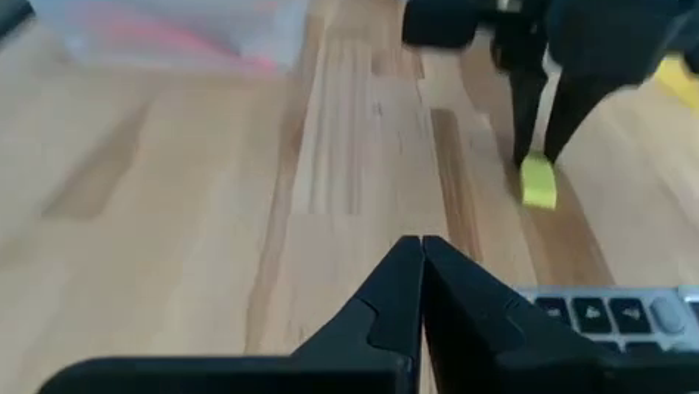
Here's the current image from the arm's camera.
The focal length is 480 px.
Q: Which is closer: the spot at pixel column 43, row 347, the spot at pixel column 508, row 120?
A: the spot at pixel column 43, row 347
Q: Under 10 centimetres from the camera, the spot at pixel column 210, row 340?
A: no
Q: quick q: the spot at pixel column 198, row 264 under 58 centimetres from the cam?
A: yes
